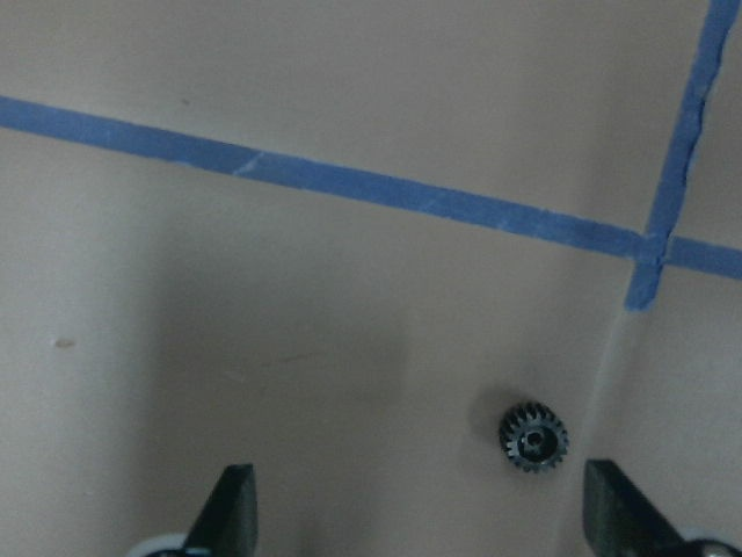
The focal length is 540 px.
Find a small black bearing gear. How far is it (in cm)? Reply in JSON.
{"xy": [535, 440], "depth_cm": 18.8}
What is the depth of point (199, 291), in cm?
18.5
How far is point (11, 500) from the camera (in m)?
0.196
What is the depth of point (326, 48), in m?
0.175
